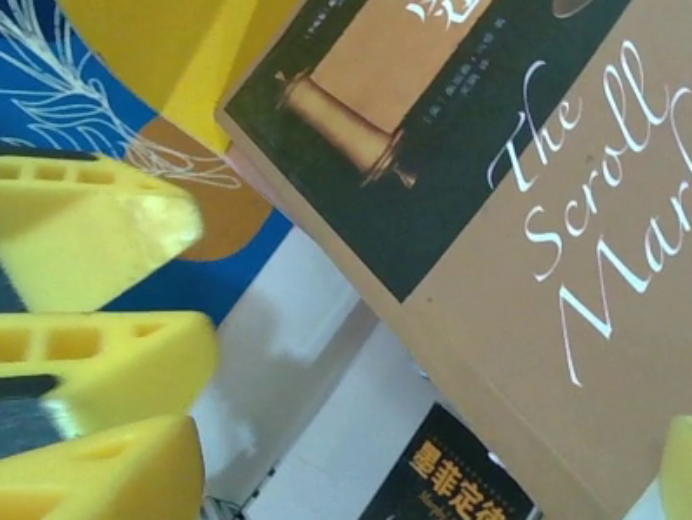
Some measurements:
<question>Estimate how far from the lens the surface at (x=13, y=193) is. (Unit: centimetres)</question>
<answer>19.4 centimetres.</answer>
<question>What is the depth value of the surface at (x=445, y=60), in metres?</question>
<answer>0.173 metres.</answer>
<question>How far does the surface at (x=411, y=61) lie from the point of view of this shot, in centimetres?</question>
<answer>18.4 centimetres.</answer>
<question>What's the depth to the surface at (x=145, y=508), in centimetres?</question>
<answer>8.2 centimetres.</answer>
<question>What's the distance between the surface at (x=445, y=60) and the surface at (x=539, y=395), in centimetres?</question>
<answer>9.5 centimetres.</answer>
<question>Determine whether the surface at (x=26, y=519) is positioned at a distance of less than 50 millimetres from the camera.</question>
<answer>No.</answer>
